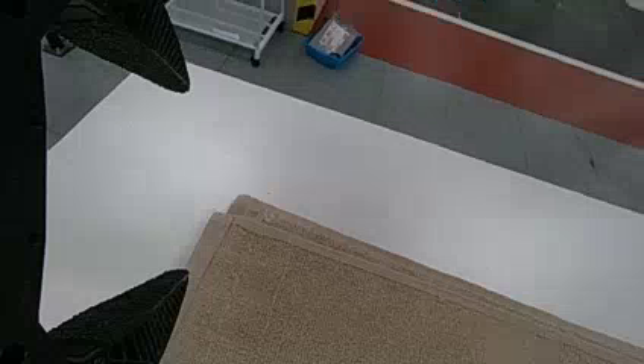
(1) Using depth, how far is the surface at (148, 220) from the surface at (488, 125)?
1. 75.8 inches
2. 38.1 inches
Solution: 1
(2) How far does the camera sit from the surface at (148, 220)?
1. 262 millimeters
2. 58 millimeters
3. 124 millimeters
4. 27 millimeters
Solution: 1
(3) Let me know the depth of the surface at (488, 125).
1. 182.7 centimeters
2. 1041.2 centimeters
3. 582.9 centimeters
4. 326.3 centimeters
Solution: 1
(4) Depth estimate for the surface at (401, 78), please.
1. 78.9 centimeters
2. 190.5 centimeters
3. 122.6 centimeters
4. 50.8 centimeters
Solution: 2
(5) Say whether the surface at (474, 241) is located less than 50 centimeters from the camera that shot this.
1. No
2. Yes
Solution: 2
